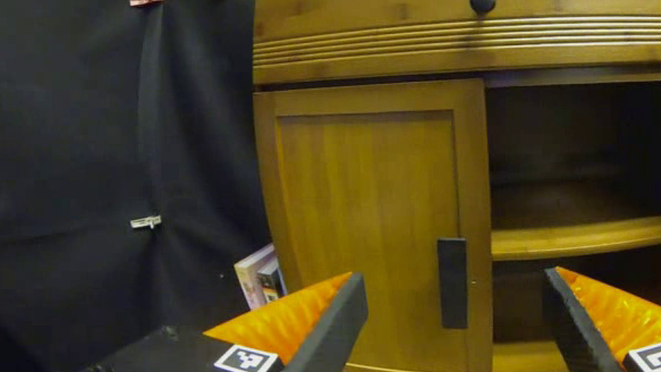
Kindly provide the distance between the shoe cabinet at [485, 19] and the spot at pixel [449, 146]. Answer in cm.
~15.6 centimetres
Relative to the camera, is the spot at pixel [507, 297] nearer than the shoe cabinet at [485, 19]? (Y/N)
N
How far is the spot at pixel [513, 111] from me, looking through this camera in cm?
~62.2 centimetres
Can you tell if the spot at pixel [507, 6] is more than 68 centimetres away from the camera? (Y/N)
N
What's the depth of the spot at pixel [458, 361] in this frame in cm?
~44.9 centimetres
